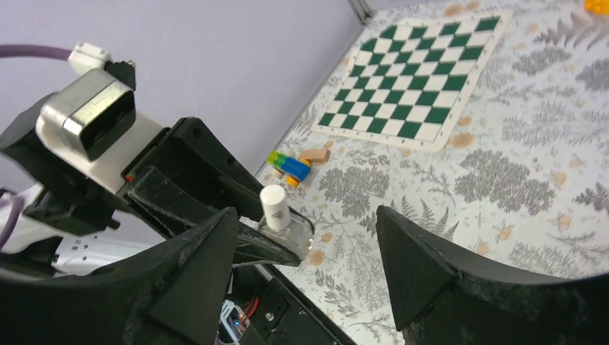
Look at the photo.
Q: What lateral direction should the gripper take to retreat from the small polish bottle?
A: right
Q: Is the white cap at 273,199 aligned with the gripper's forward direction to within 20 mm? Reply YES or NO.
A: NO
